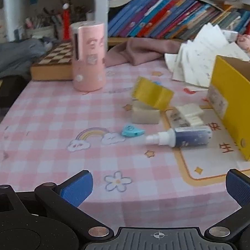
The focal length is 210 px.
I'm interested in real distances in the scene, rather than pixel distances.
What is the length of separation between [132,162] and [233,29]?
2.594 feet

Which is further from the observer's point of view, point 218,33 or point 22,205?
point 218,33

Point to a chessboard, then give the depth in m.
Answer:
(54, 61), 0.556 m

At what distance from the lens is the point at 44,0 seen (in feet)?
2.74

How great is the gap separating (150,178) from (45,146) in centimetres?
19.6

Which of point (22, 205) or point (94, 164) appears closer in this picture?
point (22, 205)

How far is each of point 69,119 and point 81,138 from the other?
0.07 metres

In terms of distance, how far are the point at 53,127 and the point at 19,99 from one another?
0.18 m

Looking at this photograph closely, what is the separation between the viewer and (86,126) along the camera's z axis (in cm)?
39.9

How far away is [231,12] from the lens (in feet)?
2.31

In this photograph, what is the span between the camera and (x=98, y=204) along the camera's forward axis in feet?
0.89

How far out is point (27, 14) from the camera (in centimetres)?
83.6

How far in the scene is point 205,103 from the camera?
46.5 cm

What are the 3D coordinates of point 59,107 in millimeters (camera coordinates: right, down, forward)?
(-151, -40, 455)

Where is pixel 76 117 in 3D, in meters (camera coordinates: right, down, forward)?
(-0.102, -0.017, 0.426)

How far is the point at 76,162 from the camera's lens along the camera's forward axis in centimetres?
32.6

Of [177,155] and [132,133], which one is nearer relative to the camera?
[177,155]

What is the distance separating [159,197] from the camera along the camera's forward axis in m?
0.27
